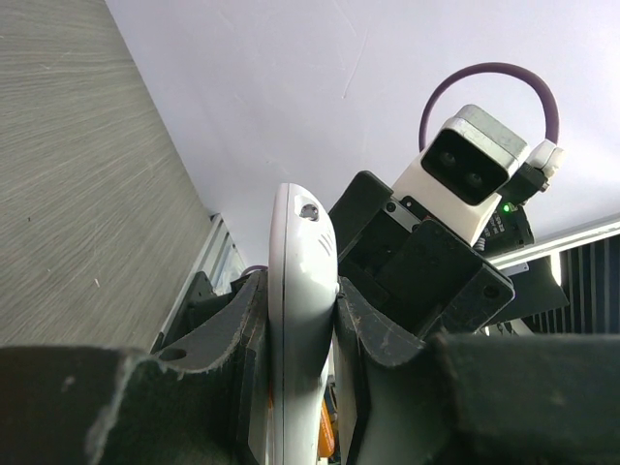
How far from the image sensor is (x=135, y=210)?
0.457 metres

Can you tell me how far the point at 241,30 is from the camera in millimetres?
606

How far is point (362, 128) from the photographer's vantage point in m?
0.687

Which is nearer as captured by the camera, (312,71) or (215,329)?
(215,329)

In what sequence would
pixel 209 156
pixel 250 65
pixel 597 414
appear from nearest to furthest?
pixel 597 414 < pixel 250 65 < pixel 209 156

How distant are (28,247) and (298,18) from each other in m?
0.516

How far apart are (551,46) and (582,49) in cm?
5.5

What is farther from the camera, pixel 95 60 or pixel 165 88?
pixel 165 88

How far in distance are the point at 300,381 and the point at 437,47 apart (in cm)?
67.1

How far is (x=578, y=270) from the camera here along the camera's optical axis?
2.723m

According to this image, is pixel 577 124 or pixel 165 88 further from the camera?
pixel 577 124

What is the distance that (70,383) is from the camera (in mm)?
31

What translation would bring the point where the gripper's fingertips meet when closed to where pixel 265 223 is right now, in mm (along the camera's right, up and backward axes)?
(-87, 41, -613)

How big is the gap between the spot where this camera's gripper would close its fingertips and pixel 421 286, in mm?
93

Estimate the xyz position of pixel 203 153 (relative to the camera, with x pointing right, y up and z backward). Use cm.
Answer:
(-19.3, 14.7, -68.6)

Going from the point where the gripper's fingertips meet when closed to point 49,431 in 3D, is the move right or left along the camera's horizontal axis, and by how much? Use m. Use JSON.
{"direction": "left", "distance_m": 0.016}

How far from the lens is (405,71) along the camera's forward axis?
64.8 centimetres

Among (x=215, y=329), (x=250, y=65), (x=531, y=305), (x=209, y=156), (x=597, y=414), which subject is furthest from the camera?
(x=531, y=305)

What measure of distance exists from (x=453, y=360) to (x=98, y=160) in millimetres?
461

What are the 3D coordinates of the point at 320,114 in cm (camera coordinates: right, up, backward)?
(1.6, 21.2, -67.2)

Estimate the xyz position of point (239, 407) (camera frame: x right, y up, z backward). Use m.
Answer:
(-0.013, -0.033, -0.071)

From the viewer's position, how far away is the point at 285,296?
9.7 cm

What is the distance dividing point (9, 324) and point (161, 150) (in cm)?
38.9

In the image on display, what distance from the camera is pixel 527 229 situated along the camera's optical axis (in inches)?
10.14

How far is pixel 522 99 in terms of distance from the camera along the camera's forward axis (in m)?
0.675

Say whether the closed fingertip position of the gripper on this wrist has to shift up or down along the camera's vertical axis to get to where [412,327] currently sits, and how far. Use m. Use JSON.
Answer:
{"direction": "down", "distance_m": 0.035}

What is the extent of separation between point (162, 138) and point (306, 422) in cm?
58.8
